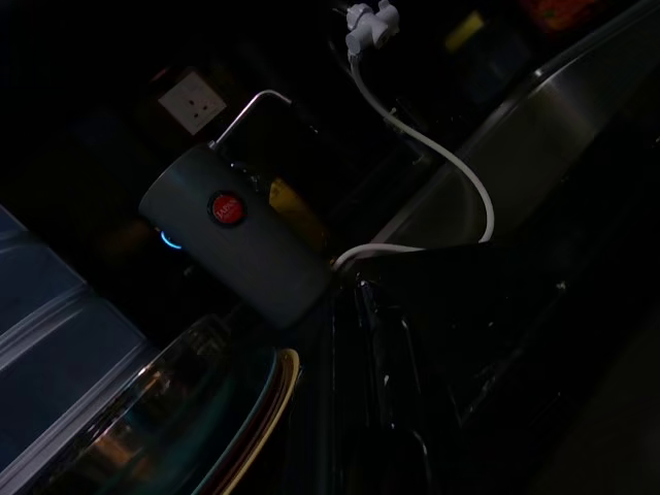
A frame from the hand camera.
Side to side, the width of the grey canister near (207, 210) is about 0.111m.
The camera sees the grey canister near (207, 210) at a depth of 0.503m.
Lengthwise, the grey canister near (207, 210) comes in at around 0.239m.
